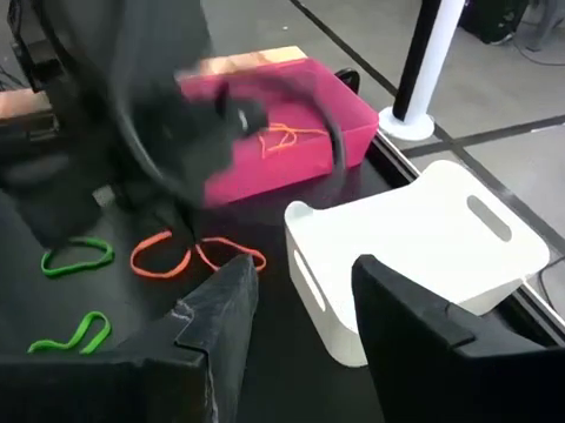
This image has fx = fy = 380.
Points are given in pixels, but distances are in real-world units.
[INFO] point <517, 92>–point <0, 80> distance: 265 centimetres
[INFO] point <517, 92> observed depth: 231 centimetres
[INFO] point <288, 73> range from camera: 57 centimetres
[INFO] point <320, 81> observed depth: 56 centimetres
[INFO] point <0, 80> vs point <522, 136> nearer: Point <0, 80>
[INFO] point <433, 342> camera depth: 7 centimetres
